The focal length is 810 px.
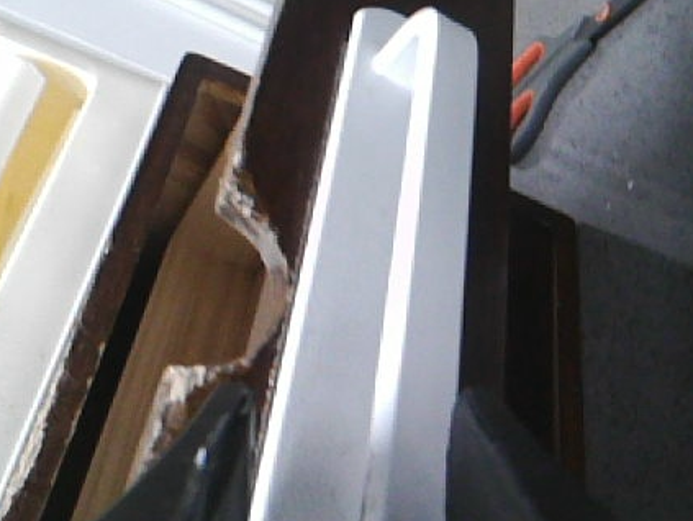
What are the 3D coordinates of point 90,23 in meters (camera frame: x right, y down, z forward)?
(-0.302, -0.280, 0.947)

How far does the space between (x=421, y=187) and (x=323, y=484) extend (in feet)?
0.201

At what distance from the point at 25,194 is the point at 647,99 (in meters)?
0.284

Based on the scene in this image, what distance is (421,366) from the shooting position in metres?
0.144

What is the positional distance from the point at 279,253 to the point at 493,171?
0.078 m

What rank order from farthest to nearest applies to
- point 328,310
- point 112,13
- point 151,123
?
point 112,13, point 151,123, point 328,310

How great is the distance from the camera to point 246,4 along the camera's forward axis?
3.368 feet

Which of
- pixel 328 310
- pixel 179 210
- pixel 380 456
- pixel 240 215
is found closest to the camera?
pixel 380 456

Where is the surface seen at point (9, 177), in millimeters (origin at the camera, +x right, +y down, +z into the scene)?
(-127, -31, 305)

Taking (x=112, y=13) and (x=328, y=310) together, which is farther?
(x=112, y=13)

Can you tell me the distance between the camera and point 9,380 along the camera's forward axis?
266 mm

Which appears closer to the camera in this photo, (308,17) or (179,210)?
(308,17)

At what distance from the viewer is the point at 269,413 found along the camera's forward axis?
15.5 centimetres

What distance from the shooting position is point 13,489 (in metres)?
0.246

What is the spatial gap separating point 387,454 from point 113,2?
948 mm

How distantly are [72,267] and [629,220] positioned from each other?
240mm

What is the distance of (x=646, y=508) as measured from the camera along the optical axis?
299mm

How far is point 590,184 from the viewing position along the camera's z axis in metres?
0.409

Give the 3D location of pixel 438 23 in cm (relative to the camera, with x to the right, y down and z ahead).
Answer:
(2.2, -5.7, 19.2)

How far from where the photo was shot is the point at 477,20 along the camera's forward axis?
0.260m

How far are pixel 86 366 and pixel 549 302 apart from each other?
0.207 metres

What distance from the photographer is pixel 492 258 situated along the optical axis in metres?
0.210

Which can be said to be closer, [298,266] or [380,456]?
[380,456]
